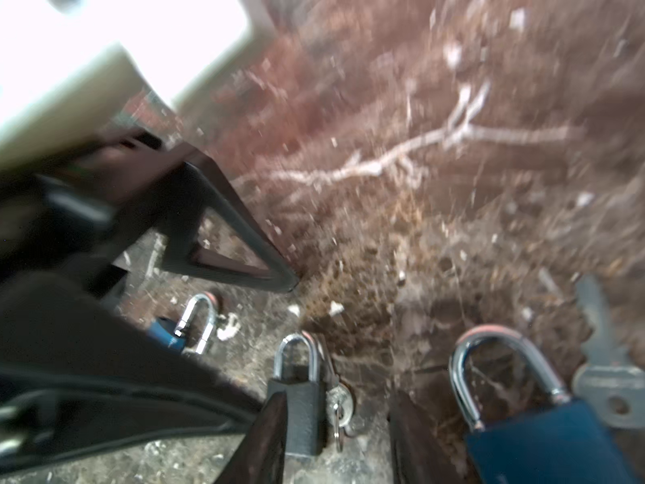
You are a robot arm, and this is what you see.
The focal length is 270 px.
If you read the photo like a line of Hebrew text, does the dark padlock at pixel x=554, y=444 come before or after the middle?

before

After giving the photo a quarter turn to the left, is the gripper above or below the dark padlock?

below

Suppose the image is mirrored across its vertical midline. Is the key at pixel x=616, y=387 then left or right of centre?

left

